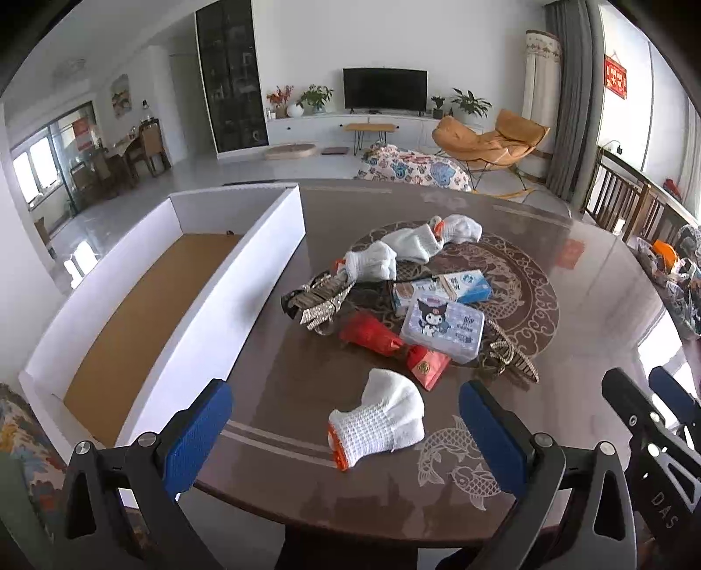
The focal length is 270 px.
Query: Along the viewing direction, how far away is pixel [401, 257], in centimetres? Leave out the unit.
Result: 40.0
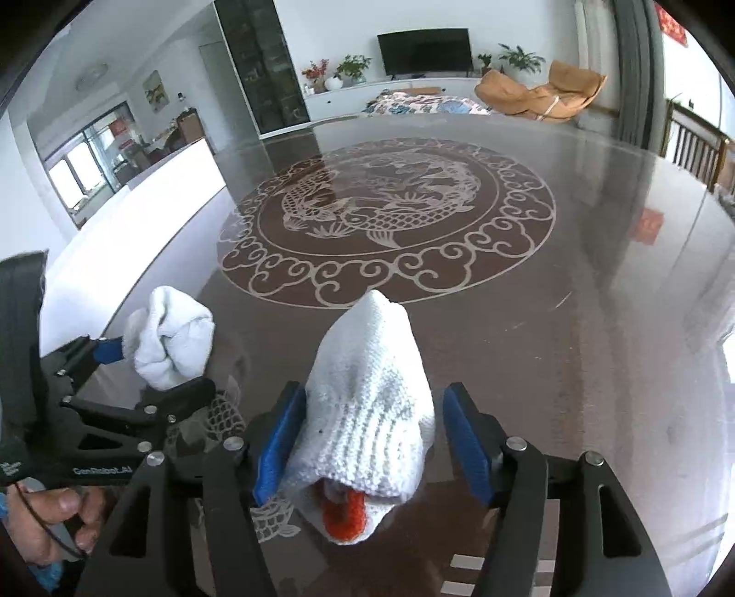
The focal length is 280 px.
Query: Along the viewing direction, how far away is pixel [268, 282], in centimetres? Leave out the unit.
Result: 20.9
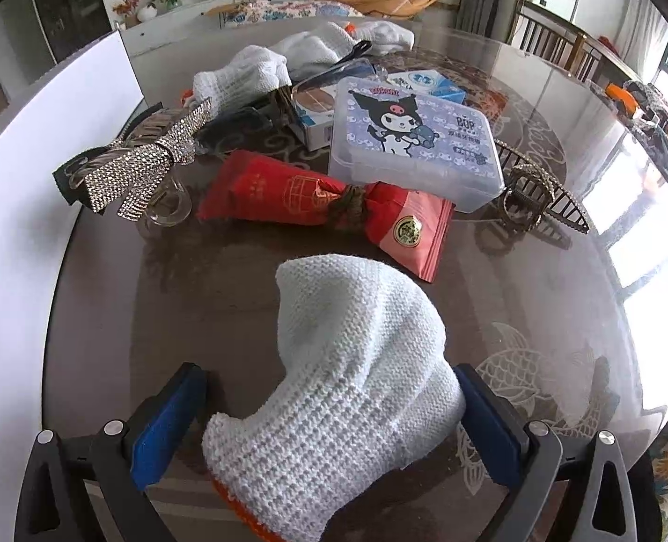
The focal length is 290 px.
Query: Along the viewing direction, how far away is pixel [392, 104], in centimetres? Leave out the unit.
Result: 12.7
